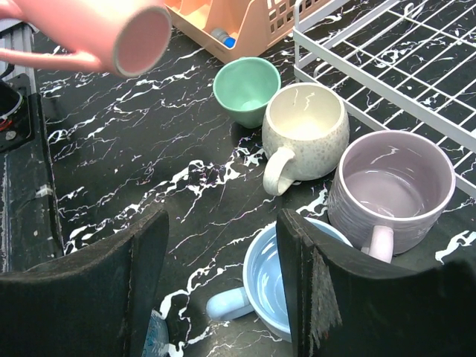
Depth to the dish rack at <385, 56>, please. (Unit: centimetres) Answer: It's roughly 42.1 cm from the lens.
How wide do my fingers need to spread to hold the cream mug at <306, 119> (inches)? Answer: I'd say 3.5 in.
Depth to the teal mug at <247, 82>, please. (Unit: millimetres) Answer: The camera is 410 mm from the teal mug at <247, 82>.
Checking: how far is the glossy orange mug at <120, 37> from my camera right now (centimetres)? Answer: 18.3 cm.
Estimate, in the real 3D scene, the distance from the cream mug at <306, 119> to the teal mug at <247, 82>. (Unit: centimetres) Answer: 12.3 cm or so.
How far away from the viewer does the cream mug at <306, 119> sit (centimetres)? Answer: The depth is 33.1 cm.
